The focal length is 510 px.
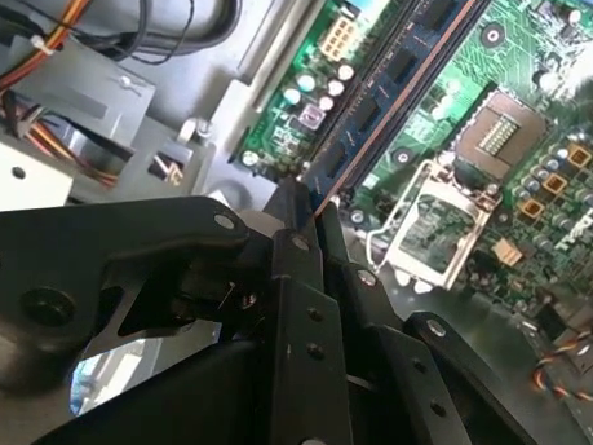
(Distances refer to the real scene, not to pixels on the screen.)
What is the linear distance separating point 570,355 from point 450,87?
0.18 m

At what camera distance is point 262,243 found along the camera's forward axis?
0.12 metres

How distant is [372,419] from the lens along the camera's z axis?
0.273ft

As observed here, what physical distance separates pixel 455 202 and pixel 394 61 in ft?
0.53

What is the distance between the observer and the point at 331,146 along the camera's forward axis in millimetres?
160

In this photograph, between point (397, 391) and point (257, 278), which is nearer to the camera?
point (397, 391)

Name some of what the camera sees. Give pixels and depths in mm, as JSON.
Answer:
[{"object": "ram", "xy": [406, 57], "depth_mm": 146}, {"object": "motherboard", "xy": [544, 60], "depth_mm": 265}, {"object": "CPU socket", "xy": [494, 132], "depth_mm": 282}]

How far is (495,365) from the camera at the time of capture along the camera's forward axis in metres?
0.28

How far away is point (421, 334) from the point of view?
0.362ft

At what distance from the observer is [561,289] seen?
33.2cm

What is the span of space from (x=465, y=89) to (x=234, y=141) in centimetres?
12.8

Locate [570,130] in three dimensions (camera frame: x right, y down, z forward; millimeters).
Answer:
(151, -51, 283)

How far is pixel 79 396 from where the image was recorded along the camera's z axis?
168 millimetres

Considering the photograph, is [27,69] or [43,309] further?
[27,69]

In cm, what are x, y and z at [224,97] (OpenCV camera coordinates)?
(-3.9, -6.6, 27.1)

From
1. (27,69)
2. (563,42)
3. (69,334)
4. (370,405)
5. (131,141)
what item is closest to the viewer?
(69,334)

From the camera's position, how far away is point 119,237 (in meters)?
0.09

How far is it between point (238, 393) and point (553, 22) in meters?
0.26
